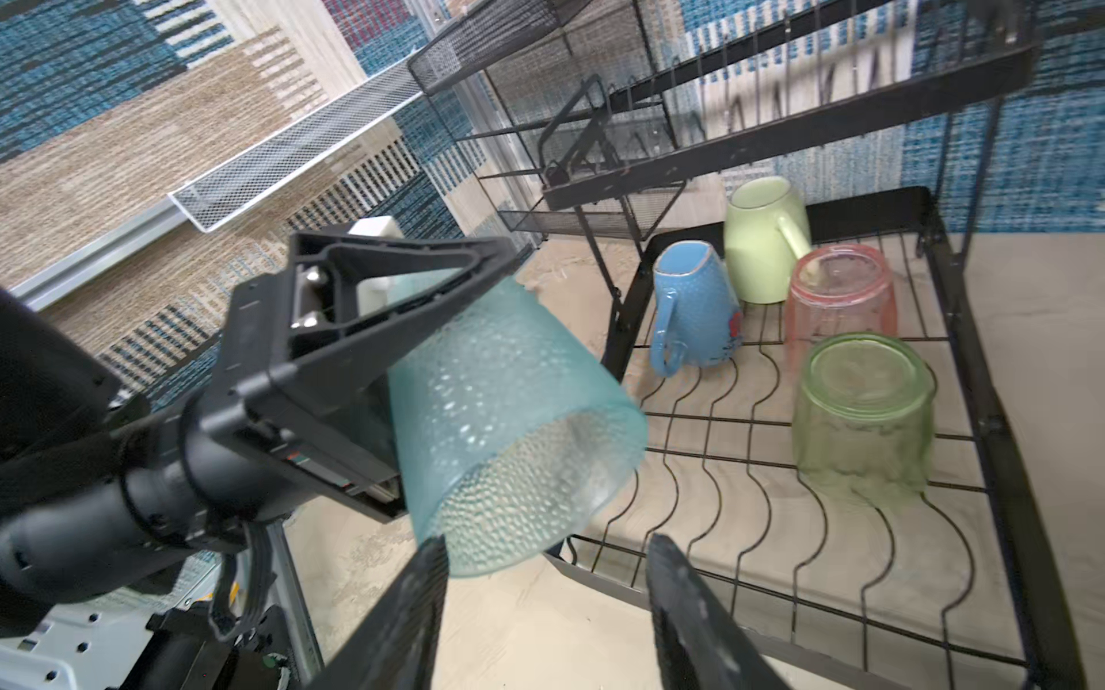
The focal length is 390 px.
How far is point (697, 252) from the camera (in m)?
0.371
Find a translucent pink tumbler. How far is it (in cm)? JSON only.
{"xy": [842, 281], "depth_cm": 29.8}
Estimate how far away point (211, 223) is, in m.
0.490
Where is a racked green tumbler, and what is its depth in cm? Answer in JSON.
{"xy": [861, 432], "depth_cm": 23.9}
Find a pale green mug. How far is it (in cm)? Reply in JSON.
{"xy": [765, 217], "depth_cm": 37.6}
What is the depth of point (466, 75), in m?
0.532
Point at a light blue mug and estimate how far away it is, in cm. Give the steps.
Position in the image: (696, 336)
Edges: (696, 240), (696, 365)
Span in the image = 365 - 240 = 125 px
Actual span ≈ 11.9 cm
Depth = focal length * actual span / span in the image = 390 * 11.9 / 125 = 37.1 cm
